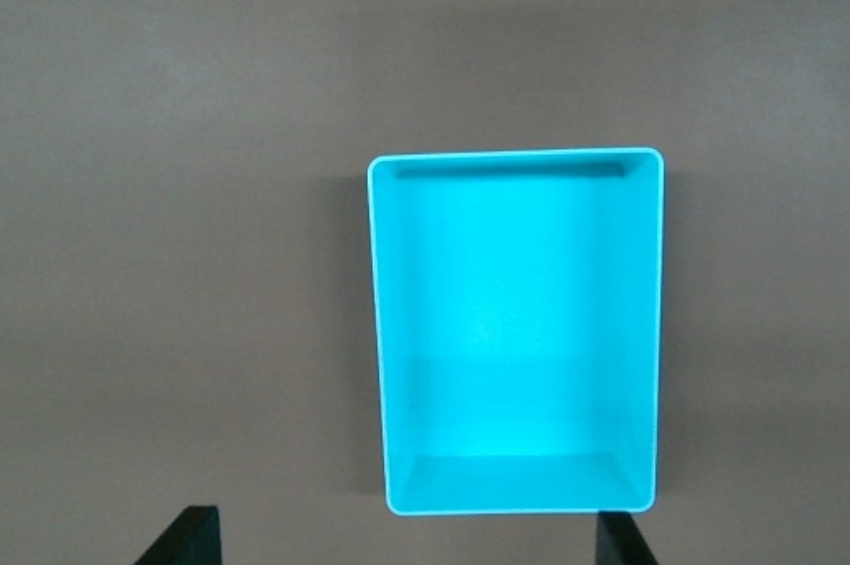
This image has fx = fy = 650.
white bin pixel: no white bin visible
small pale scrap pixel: small pale scrap not visible
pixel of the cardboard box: not in the image
